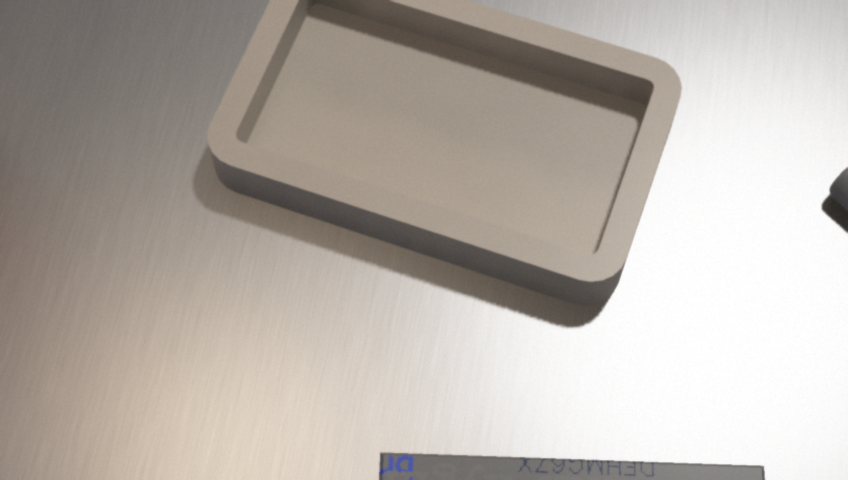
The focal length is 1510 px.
Query: Can you tell how far pixel [402, 74] is from the camera?
a: 0.684 metres
b: 0.398 metres
Result: b
Query: Let me know the depth of the tray seen at [451, 135].
a: 0.390 metres
b: 1.655 metres
c: 0.803 metres
d: 0.189 metres
Result: a
Query: Estimate the distance between the camera and pixel [455, 184].
a: 1.399 metres
b: 0.733 metres
c: 0.201 metres
d: 0.384 metres
Result: d
Query: Which is the closer of the two, pixel [543, 463] or pixel [200, 34]?
a: pixel [543, 463]
b: pixel [200, 34]
Result: a
Query: Are the camera and pixel [327, 183] less than 0.6 metres apart?
a: No
b: Yes
Result: b
Query: Quick one: depth of pixel [212, 427]?
a: 0.676 metres
b: 1.272 metres
c: 0.359 metres
Result: c
Query: how far away is pixel [284, 466] from the camera in this shot
a: 0.173 metres
b: 0.355 metres
Result: b
